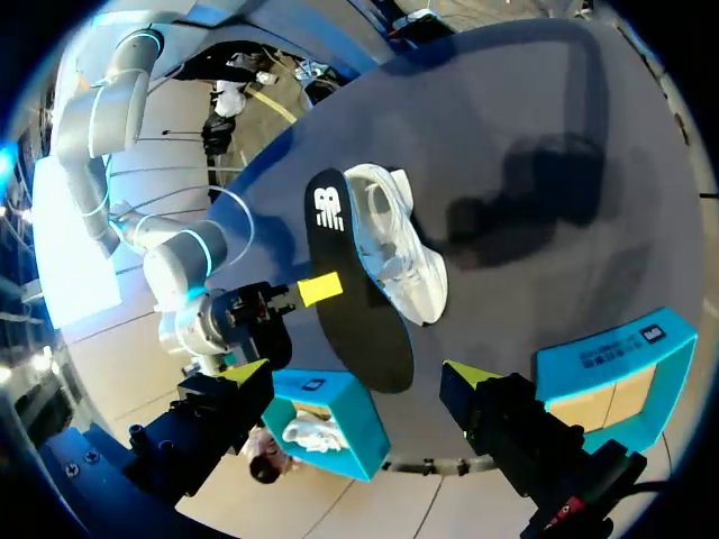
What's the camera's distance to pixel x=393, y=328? 22.3 cm
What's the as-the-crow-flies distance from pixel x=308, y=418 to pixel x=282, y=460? 102.8 cm
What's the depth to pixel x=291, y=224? 56.5 cm
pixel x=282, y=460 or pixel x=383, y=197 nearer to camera pixel x=383, y=197
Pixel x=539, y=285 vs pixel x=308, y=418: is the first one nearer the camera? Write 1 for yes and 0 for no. 1
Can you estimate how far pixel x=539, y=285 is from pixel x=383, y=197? 32.7 cm
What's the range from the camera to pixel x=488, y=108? 28.8 cm
